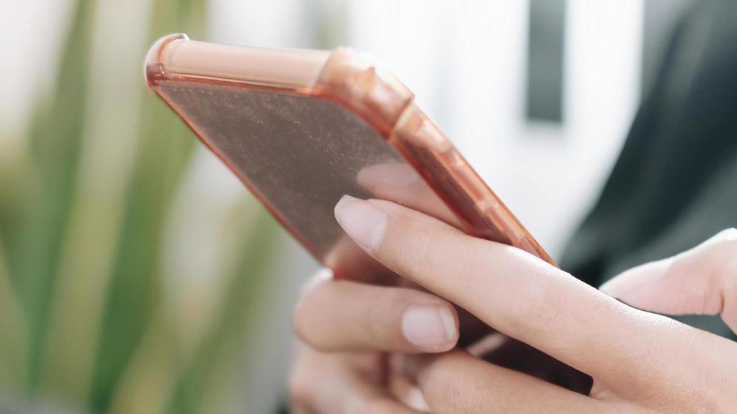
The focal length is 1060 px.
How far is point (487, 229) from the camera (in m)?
0.259
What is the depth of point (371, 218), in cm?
26.9
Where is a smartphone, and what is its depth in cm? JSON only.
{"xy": [324, 140], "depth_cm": 24.6}
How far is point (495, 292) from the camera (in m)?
0.255
